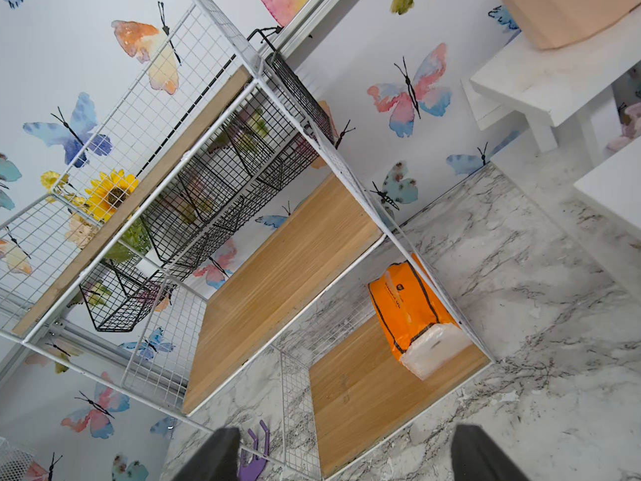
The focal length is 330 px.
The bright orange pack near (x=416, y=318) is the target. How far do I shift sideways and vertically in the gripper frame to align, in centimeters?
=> Move 10.0cm right and 17.2cm down.
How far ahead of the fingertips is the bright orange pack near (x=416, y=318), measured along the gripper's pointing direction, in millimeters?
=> 297mm forward.
